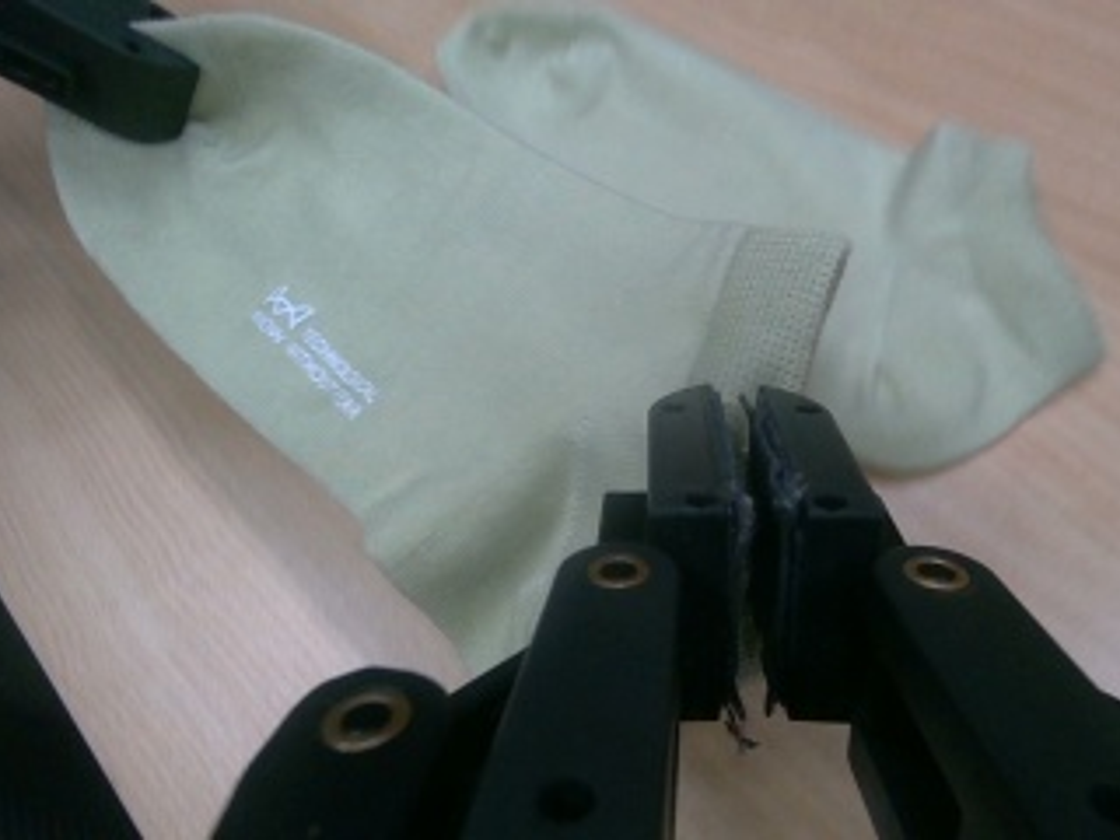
I'd like the real length of the ribbed cuff near (775,292), please.
a) 66 millimetres
b) 41 millimetres
c) 26 millimetres
c) 26 millimetres
How broad is the ribbed cuff near (775,292)? No need to be exact.
15 millimetres
